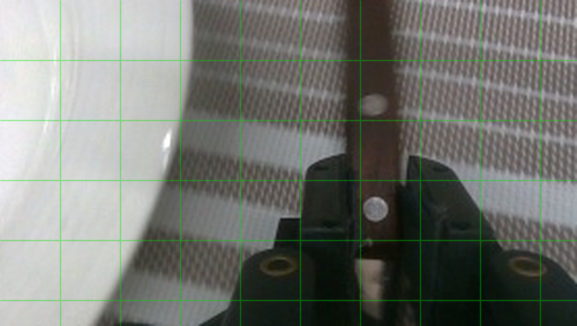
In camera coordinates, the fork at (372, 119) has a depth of 9.1 cm.
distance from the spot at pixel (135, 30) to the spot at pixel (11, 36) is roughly 5.4 cm
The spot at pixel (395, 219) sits 8.5 cm from the camera.
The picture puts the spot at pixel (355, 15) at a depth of 11.3 cm.
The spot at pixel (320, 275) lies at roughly 7.3 cm from the camera.
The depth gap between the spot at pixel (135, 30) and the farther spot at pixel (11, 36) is 3.1 cm.
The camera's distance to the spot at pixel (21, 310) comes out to 8.5 cm.
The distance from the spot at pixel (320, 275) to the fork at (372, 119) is 3.5 cm.
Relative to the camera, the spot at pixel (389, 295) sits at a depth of 8.2 cm.
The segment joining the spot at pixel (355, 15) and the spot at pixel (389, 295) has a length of 6.9 cm.
